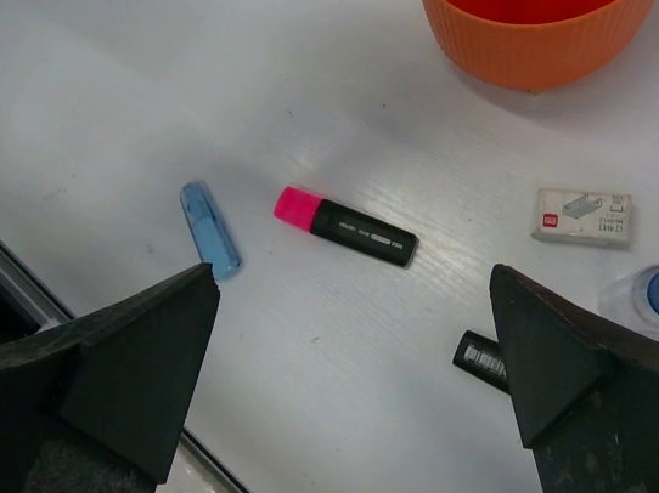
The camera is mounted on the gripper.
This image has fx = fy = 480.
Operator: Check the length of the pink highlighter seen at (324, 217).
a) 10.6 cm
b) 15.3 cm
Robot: a) 10.6 cm
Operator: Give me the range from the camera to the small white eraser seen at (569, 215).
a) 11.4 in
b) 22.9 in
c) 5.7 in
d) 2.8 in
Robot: a) 11.4 in
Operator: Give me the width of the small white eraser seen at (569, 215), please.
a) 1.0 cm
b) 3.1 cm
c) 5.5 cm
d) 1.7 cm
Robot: b) 3.1 cm
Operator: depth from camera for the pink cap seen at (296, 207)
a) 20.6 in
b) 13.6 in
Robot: b) 13.6 in
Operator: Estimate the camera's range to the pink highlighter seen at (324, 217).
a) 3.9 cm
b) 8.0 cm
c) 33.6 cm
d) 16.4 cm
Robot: c) 33.6 cm
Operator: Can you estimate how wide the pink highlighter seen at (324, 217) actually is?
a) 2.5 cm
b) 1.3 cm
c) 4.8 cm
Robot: a) 2.5 cm
